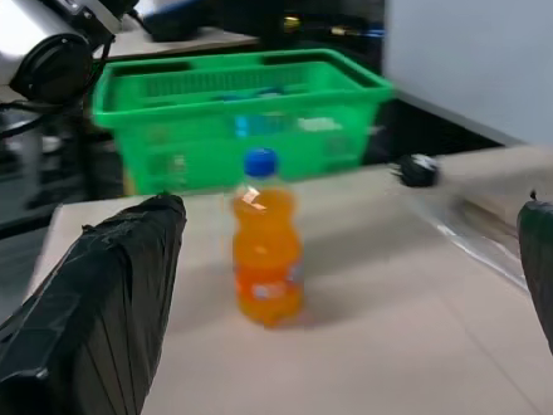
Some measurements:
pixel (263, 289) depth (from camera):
42 centimetres
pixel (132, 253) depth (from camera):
8 centimetres
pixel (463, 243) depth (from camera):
52 centimetres
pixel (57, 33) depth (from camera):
33 centimetres
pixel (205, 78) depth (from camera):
82 centimetres
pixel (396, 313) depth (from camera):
43 centimetres
